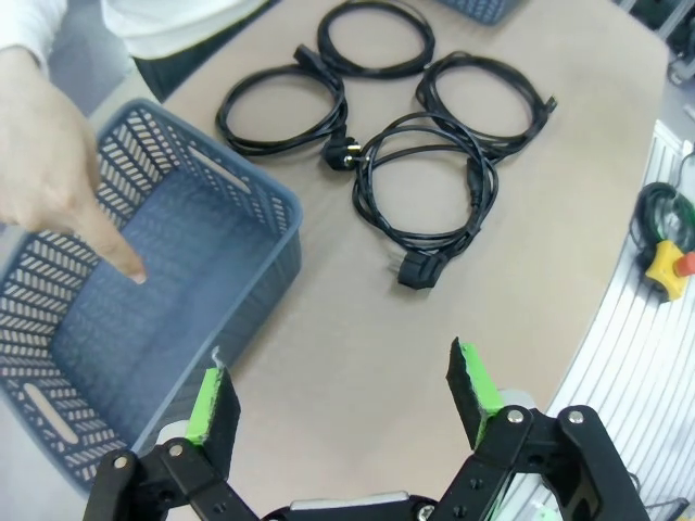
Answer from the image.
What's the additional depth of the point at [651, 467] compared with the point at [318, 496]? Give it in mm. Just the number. 125
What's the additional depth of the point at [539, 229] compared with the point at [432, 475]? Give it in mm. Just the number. 68
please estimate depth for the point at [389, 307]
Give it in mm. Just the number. 396
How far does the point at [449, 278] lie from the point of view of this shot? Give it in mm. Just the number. 404
